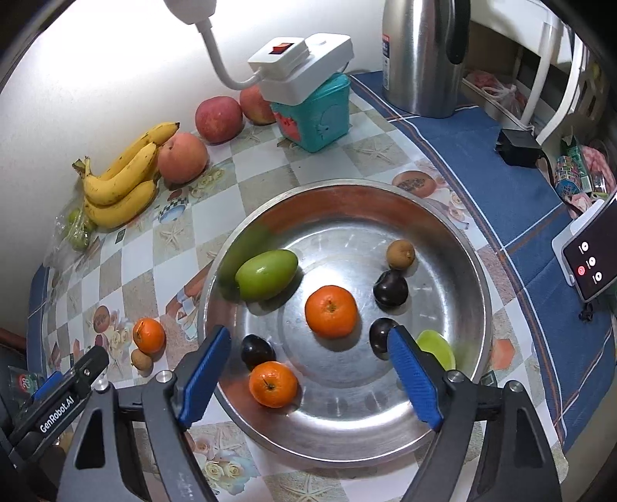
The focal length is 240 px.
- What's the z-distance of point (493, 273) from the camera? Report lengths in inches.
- Approx. 7.0 inches.
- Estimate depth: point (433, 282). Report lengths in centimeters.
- Approx. 18.7 centimeters.
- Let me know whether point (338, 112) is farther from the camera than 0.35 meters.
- No.
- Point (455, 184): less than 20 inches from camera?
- Yes.
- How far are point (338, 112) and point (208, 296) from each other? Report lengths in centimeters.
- Approx. 23.9 centimeters.
